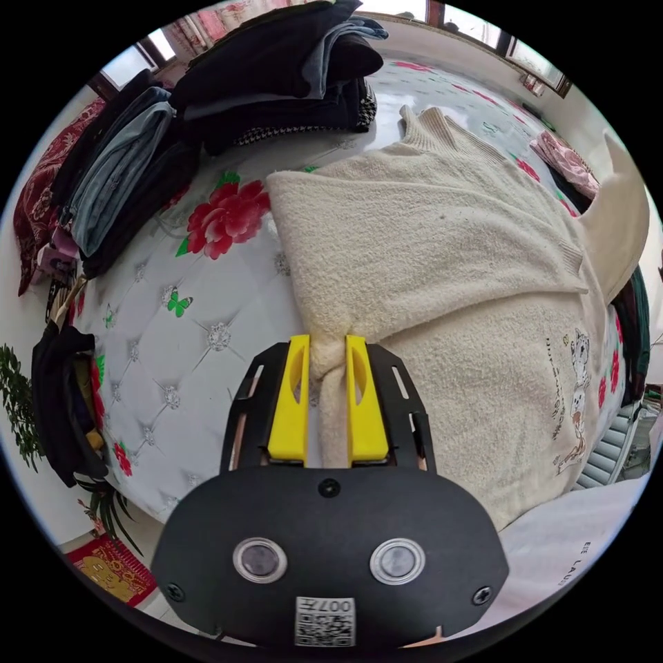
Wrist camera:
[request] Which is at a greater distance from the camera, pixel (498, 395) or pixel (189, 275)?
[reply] pixel (189, 275)
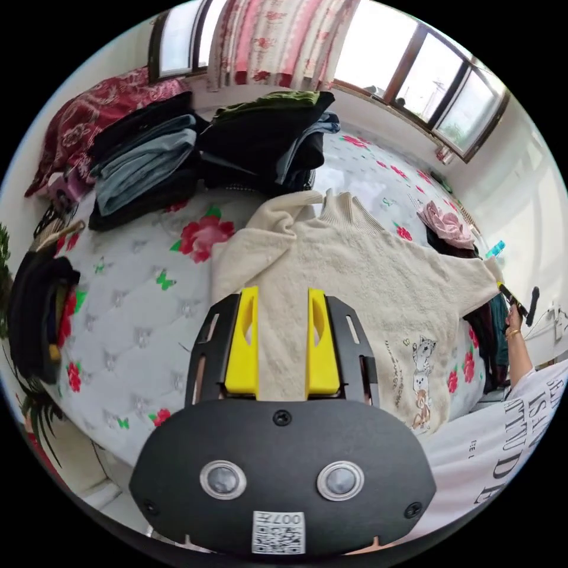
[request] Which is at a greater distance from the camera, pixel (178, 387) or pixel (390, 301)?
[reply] pixel (390, 301)
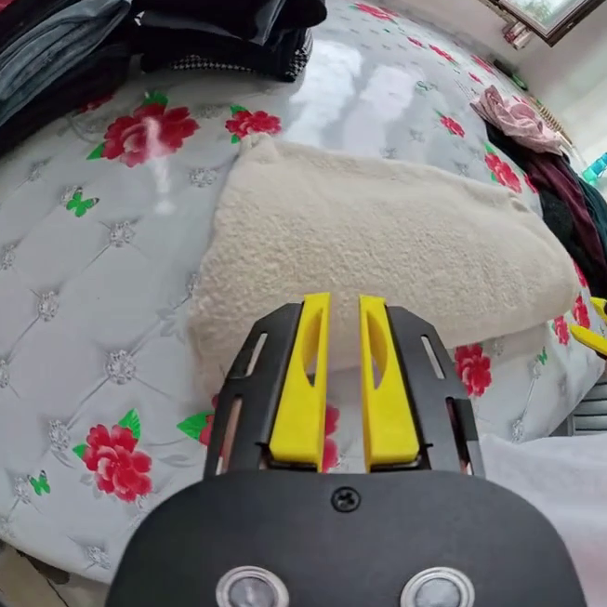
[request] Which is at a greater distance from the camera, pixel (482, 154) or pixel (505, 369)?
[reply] pixel (482, 154)
